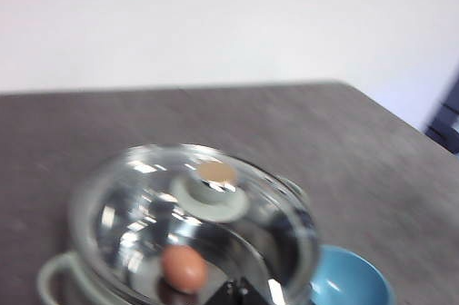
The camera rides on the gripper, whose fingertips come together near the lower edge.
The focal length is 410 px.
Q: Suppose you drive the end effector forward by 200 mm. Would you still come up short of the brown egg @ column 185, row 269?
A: Yes.
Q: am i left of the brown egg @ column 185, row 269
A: No.
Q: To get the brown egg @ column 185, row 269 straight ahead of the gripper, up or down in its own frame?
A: Down.
